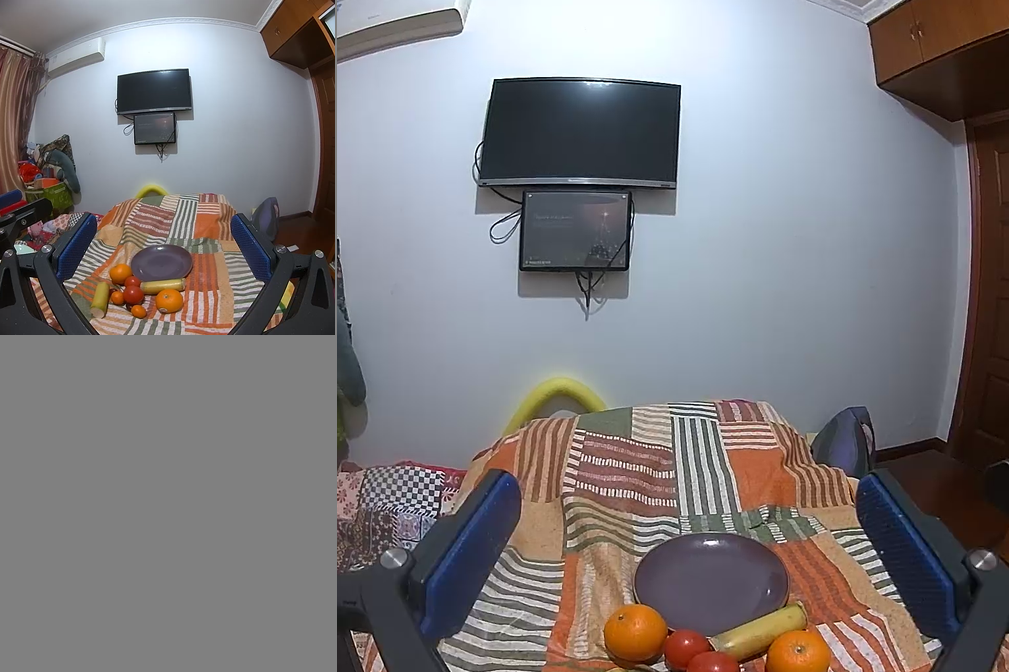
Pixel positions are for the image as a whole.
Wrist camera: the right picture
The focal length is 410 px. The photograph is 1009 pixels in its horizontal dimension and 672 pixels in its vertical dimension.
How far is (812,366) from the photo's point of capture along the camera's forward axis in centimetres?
174.0

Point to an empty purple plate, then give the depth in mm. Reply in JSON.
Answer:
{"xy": [712, 580], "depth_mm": 443}

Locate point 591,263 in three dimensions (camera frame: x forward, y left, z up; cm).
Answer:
(138.1, 28.4, 25.5)

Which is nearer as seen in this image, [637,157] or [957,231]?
[637,157]

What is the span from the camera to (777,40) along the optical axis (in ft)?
4.83

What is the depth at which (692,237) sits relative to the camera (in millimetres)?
1528

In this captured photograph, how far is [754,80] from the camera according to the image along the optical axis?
1.48 metres

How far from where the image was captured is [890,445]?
6.429 feet

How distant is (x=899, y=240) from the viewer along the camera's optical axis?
5.786 ft

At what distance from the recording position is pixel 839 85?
1.57m

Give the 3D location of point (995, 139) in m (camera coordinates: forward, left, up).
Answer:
(1.518, -1.764, 1.135)

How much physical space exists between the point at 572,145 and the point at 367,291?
973 millimetres

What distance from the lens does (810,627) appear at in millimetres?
339

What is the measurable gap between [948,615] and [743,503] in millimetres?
636

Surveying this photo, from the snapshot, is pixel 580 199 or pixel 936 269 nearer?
pixel 580 199

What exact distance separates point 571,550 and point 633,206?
1.24 meters

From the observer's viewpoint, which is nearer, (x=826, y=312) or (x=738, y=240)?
(x=738, y=240)

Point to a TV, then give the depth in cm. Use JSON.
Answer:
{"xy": [581, 132], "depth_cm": 131.0}

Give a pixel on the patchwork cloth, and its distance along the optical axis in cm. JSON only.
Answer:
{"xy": [624, 459], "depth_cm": 70.4}

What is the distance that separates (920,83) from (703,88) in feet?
3.66
